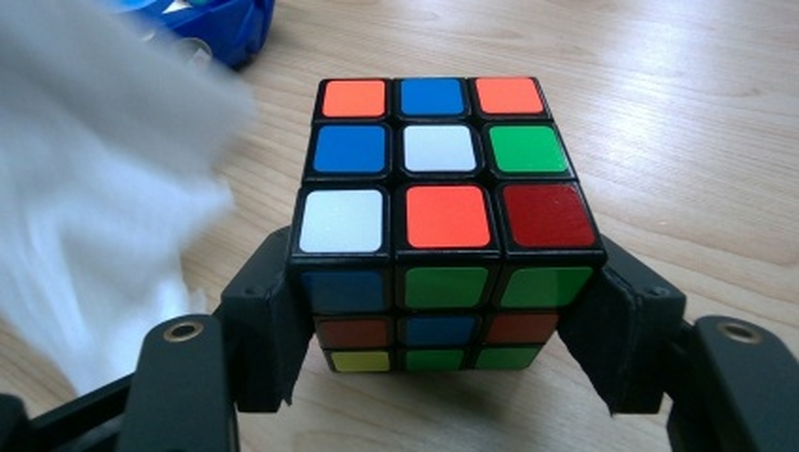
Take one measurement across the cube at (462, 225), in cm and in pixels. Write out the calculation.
True span ≈ 5.0 cm
Endpoints: (293, 225), (594, 225)
Span in the image = 594 - 293 = 301 px
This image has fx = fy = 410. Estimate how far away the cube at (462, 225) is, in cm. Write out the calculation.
Distance from the camera = focal length * true span / span in the image = 410 * 5.0 / 301 = 6.8 cm
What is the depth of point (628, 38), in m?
0.23
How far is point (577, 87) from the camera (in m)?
0.20
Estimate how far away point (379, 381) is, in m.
0.11
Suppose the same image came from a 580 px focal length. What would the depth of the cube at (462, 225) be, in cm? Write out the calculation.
Distance from the camera = focal length * true span / span in the image = 580 * 5.0 / 301 = 9.6 cm
